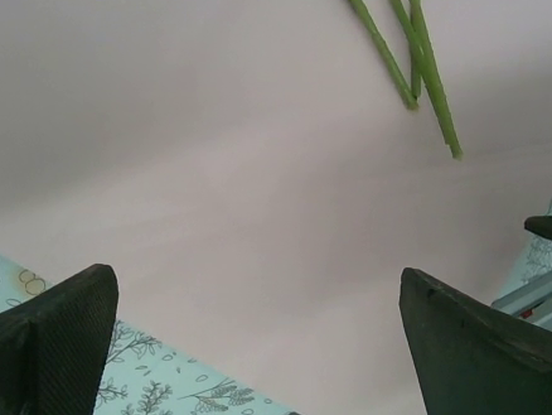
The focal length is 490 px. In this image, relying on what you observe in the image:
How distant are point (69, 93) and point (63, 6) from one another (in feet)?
0.128

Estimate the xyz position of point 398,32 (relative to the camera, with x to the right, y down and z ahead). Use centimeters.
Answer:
(7.2, -10.3, 29.5)

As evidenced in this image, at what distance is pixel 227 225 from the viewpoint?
26.5 centimetres

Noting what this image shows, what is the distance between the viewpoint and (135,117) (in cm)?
23.9

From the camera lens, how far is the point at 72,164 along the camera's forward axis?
230mm

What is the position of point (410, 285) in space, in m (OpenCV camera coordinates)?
(0.038, 0.022, 0.140)

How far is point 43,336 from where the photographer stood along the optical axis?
0.324 ft

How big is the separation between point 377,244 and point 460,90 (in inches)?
4.39

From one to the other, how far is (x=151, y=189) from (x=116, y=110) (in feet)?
0.138

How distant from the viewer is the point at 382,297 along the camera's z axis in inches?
12.24

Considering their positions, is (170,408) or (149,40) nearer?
(149,40)

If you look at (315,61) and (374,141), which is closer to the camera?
(315,61)

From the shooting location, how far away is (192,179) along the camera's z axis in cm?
25.4

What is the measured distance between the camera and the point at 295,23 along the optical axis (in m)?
0.267

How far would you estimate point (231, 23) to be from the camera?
0.830 feet

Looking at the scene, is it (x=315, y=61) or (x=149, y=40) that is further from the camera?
(x=315, y=61)

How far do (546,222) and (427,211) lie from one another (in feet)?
0.217

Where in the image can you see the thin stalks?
(377,35)
